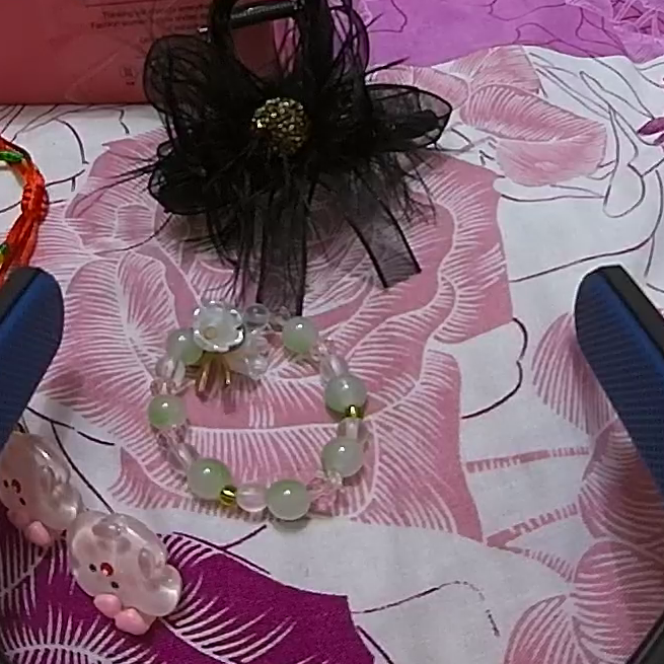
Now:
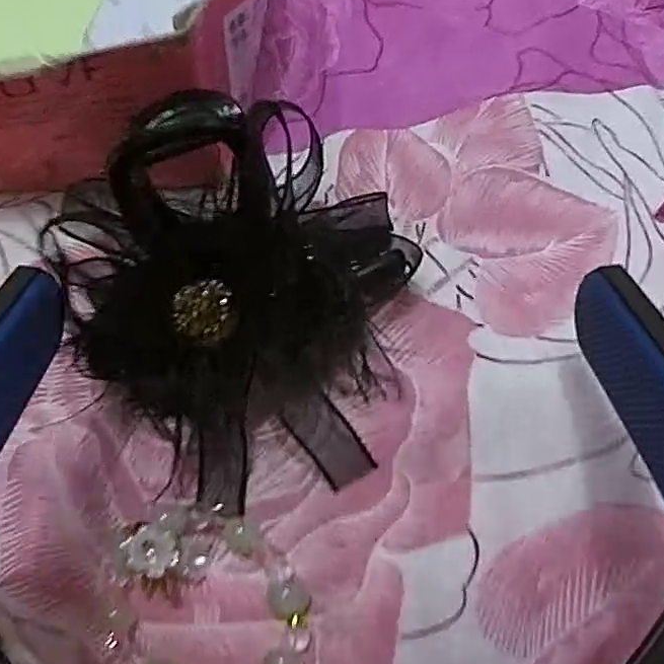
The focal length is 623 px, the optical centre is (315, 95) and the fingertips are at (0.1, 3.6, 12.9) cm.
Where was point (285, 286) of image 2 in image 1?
[344, 121]
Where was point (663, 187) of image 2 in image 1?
[642, 116]
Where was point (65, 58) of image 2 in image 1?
out of view
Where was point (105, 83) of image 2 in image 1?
out of view
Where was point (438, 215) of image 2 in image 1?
[460, 108]
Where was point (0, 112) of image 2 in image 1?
[102, 10]
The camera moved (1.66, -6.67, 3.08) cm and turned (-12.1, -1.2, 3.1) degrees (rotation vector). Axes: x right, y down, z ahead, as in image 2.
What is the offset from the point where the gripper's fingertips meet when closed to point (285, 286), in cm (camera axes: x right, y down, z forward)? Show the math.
Match in image 1: (344, 121)
Lens distortion: small
Corrected for the turn = (344, 121) rotated by (12.1, 1.2, -3.1) degrees = (355, -14)
Parallax in y = -14 - 286 = -300 px
Pixels from centre = -14 - 95 = -109 px
Depth = (focal length * move down - pixels from centre * move ahead) / parallax = (623 * (-6.67) - (-109) * 3.08) / (-300) = (-4155.41 - (-335.72)) / (-300) = -3819.69 / (-300) = 12.7 cm
Right of the camera = (x - centre x) * depth / focal length = (285 - 315) * 12.7 / 623 = -0.6 cm
Down from the camera = (y - centre y) * depth / focal length = (286 - 95) * 12.7 / 623 = 3.9 cm
From the fingertips = (right, down, depth) - fingertips = (-0.6, 3.9, 12.7) - (0.1, 3.6, 12.9) = (-0.7, 0.3, -0.2) cm
Between the fingers? yes
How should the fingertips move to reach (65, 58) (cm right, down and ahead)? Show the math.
Match in image 1: out of view, so can't triangulate
Depth by eye: about 14.1 cm
Right of the camera: about -6.0 cm
Down from the camera: about -0.9 cm
From the fingertips = (right, down, depth) - fingertips = (-6.0, -0.9, 14.1) - (0.1, 3.6, 12.9) = (-6.1, -4.5, 1.2) cm
Between the fingers? no
